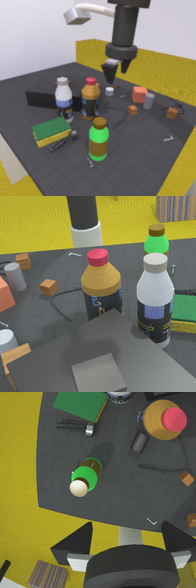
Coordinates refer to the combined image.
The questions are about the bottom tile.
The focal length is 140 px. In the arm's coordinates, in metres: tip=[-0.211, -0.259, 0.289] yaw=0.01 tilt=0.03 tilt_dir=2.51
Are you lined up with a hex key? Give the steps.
Hex key: at (151, 522)
Going straight down, the gripper lands at: (124, 467)
Error right in the image ≈ 0.080 m
Error up in the image ≈ -0.158 m
Image right, in the arm's axes = (cos(yaw), sin(yaw)) = (cos(0.01), sin(0.01)) = (1.000, 0.010)
Image up, in the arm's axes = (-sin(yaw), cos(yaw)) = (-0.010, 1.000)
Move = error right · image right + error up · image up = 0.080 · (1.000, 0.010) + (-0.158) · (-0.010, 1.000) = (0.082, -0.157) m
Goal = tip + move = (-0.211, -0.259) + (0.082, -0.157) = (-0.129, -0.416) m
Distance to move = √(0.082² + (-0.157)²) = 0.177 m
Lined up (within 0.02 m)? 0.177 ≥ 0.02, so no
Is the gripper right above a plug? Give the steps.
Plug: at (138, 445)
Going straight down, the gripper lands at: (124, 467)
Error right in the image ≈ 0.028 m
Error up in the image ≈ 0.054 m
Image right, in the arm's axes = (cos(yaw), sin(yaw)) = (cos(0.01), sin(0.01)) = (1.000, 0.010)
Image up, in the arm's axes = (-sin(yaw), cos(yaw)) = (-0.010, 1.000)
Move = error right · image right + error up · image up = 0.028 · (1.000, 0.010) + 0.054 · (-0.010, 1.000) = (0.027, 0.054) m
Goal = tip + move = (-0.211, -0.259) + (0.027, 0.054) = (-0.184, -0.205) m
Distance to move = √(0.027² + 0.054²) = 0.060 m
Lined up (within 0.02 m)? 0.060 ≥ 0.02, so no
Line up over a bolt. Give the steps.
Bolt: at (75, 468)
Going straight down, the gripper lands at: (124, 467)
Error right in the image ≈ -0.114 m
Error up in the image ≈ 0.001 m
Image right, in the arm's axes = (cos(yaw), sin(yaw)) = (cos(0.01), sin(0.01)) = (1.000, 0.010)
Image up, in the arm's axes = (-sin(yaw), cos(yaw)) = (-0.010, 1.000)
Move = error right · image right + error up · image up = -0.114 · (1.000, 0.010) + 0.001 · (-0.010, 1.000) = (-0.114, 0.000) m
Goal = tip + move = (-0.211, -0.259) + (-0.114, 0.000) = (-0.325, -0.259) m
Distance to move = √((-0.114)² + 0.000²) = 0.114 m
Lined up before moving (within 0.02 m)? 0.114 ≥ 0.02, so no
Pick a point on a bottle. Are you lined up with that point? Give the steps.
Bottle: at (85, 477)
Going straight down, the gripper lands at: (124, 467)
Error right in the image ≈ -0.067 m
Error up in the image ≈ 0.015 m, after correcting for the viewing angle (in raw pixels, the point is below the landing spot)
Image right, in the arm's axes = (cos(yaw), sin(yaw)) = (cos(0.01), sin(0.01)) = (1.000, 0.010)
Image up, in the arm's axes = (-sin(yaw), cos(yaw)) = (-0.010, 1.000)
Move = error right · image right + error up · image up = -0.067 · (1.000, 0.010) + 0.015 · (-0.010, 1.000) = (-0.067, 0.014) m
Goal = tip + move = (-0.211, -0.259) + (-0.067, 0.014) = (-0.278, -0.245) m
Distance to move = √((-0.067)² + 0.014²) = 0.068 m
Lined up (within 0.02 m)? 0.068 ≥ 0.02, so no
